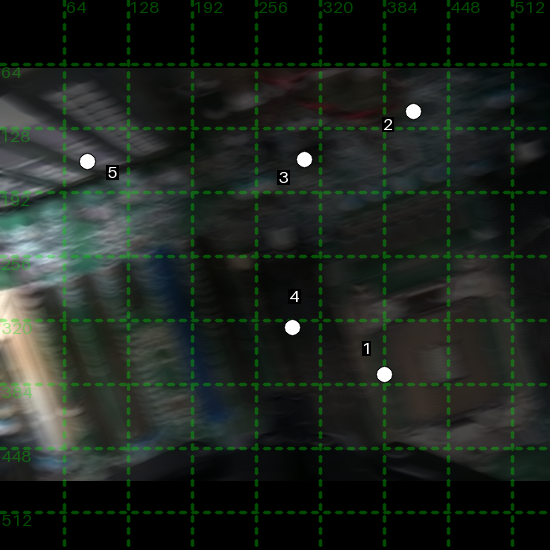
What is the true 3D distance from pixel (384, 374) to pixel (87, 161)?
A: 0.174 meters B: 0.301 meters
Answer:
A
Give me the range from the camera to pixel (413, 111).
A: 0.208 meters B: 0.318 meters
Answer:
A
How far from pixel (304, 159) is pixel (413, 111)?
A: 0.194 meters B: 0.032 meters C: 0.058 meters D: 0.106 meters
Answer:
C
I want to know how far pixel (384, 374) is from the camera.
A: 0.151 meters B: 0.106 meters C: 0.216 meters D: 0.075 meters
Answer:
C
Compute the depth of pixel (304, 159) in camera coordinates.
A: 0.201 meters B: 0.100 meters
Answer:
A
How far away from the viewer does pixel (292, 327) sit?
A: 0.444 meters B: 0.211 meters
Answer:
B
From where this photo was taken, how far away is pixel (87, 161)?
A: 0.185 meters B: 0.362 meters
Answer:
A
